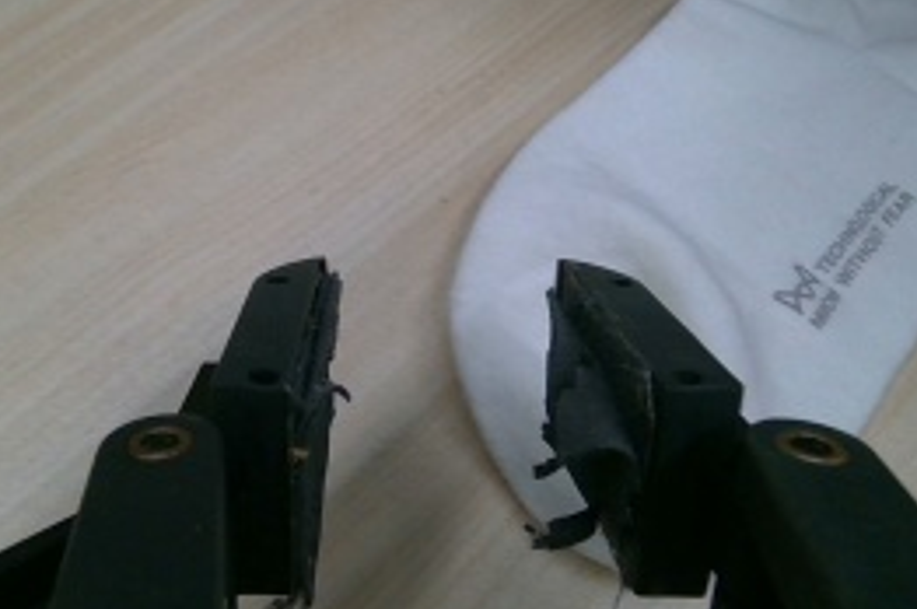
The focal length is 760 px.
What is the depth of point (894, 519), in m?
0.061
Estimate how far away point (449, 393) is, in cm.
13.3
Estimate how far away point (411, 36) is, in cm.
17.3
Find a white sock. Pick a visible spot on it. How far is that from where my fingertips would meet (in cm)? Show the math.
Where the fingertips would meet: pixel (442, 337), depth ≈ 11.4 cm
White sock: pixel (782, 166), depth ≈ 16.5 cm
Ahead = object depth - fingertip depth = 16.5 - 11.4 = 5.1 cm
Right of the fingertips ≈ 7.8 cm
Down from the fingertips ≈ -3.4 cm
Total distance = √(ahead² + right² + down²) = √(5.1² + 7.8² + (-3.4)²) = 9.9 cm
